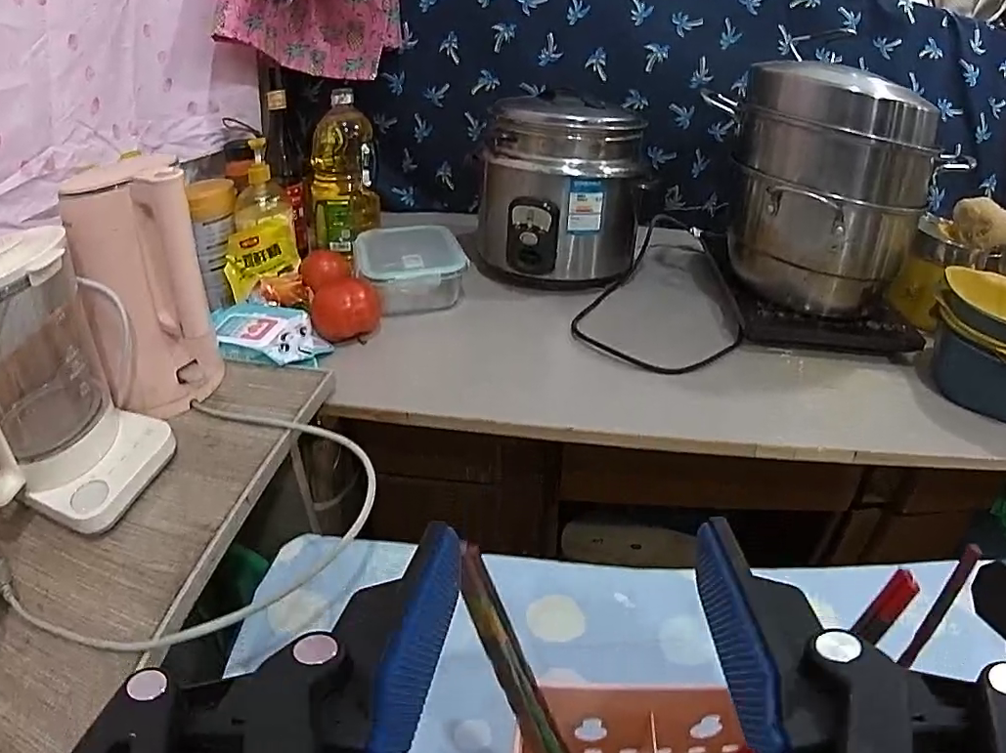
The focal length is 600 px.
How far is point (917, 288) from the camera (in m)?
0.856
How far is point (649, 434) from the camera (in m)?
0.598
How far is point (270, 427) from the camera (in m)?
0.514
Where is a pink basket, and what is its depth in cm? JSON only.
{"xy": [641, 748], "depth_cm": 26.9}
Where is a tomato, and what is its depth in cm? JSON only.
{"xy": [342, 308], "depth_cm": 68.5}
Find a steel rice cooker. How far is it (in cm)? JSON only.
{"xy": [565, 175], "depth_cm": 76.6}
